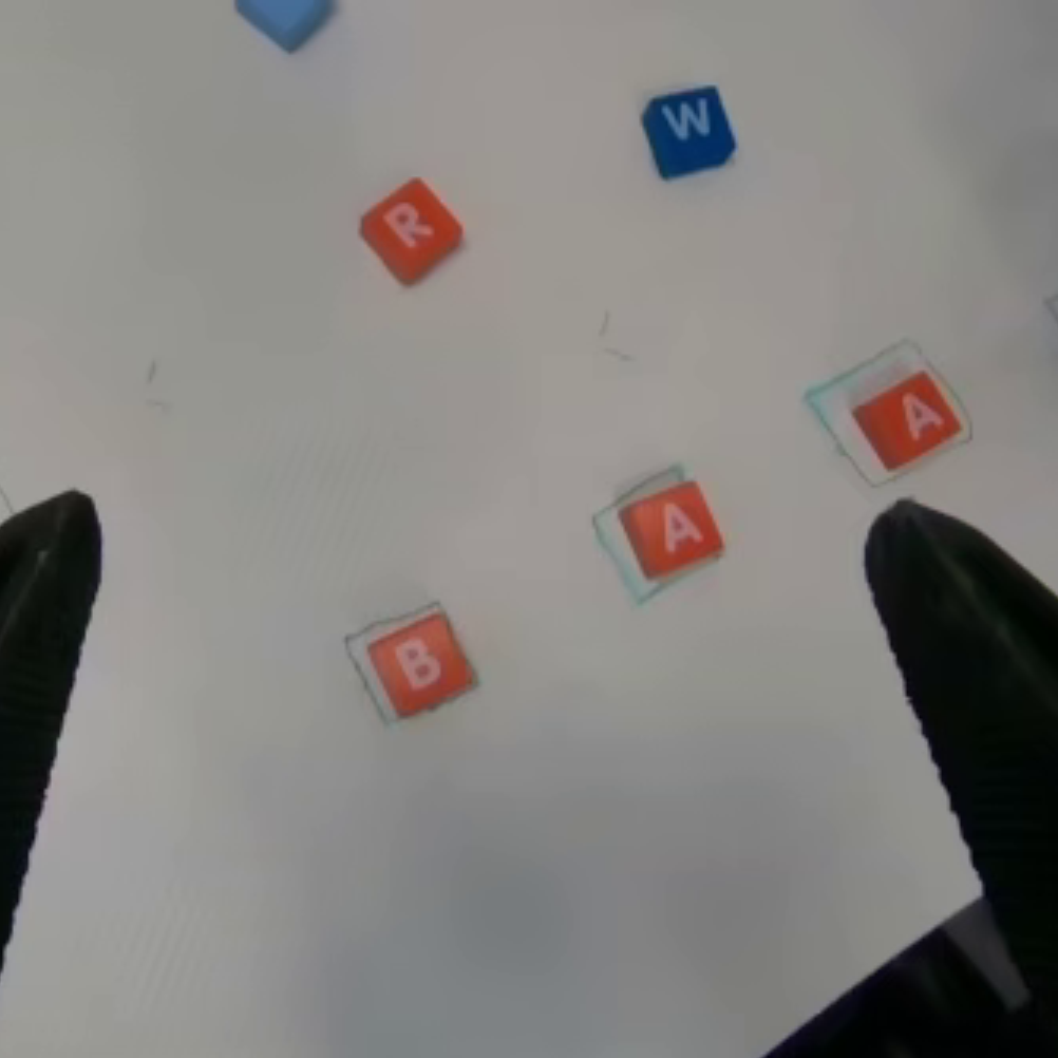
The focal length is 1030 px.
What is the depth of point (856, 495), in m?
0.422
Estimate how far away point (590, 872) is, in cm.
38.8
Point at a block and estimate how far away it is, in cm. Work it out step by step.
Position in the image: (685, 121)
Edges: (675, 92), (702, 170)
Apparent span = √((702 - 675)² + (170 - 92)²) = 83 px
True span ≈ 3.4 cm
Depth = focal length × true span / apparent span = 1030 × 3.4 / 83 = 42.2 cm
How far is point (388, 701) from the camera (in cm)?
39.1
